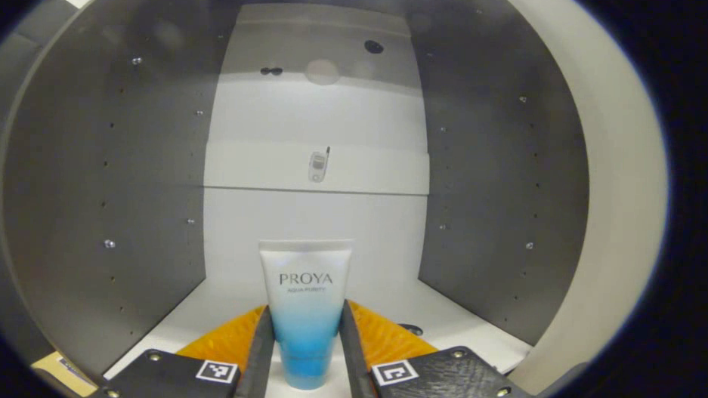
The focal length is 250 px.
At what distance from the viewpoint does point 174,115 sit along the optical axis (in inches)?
8.40

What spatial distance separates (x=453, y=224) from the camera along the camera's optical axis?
338mm

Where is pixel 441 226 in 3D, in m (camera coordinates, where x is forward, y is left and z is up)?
(0.369, -0.142, -0.049)

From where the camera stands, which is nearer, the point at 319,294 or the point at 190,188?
the point at 319,294

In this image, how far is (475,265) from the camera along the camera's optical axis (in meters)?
0.279

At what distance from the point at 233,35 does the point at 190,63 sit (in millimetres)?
212

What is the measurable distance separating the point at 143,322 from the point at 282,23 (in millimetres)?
625

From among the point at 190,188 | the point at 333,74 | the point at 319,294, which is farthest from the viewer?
the point at 333,74

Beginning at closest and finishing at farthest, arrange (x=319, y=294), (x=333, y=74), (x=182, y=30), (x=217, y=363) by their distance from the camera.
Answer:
(x=217, y=363)
(x=319, y=294)
(x=182, y=30)
(x=333, y=74)

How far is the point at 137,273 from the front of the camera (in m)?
0.153

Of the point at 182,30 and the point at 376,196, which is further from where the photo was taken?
the point at 376,196

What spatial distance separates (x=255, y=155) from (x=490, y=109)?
0.348 metres

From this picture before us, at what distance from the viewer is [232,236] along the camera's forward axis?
337 mm

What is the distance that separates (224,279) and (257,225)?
0.122 metres

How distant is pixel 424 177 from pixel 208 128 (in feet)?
1.258

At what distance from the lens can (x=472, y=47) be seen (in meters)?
0.252

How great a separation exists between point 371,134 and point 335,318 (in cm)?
34.5

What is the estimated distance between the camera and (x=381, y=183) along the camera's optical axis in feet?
1.314

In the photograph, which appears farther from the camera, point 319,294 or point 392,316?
point 392,316

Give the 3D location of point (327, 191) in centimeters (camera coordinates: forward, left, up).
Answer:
(37.7, 4.1, 1.3)

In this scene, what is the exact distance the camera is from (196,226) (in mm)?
302

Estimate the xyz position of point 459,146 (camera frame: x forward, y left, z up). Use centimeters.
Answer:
(32.9, -15.9, 8.4)

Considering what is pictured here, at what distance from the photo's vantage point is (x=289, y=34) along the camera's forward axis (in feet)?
1.216
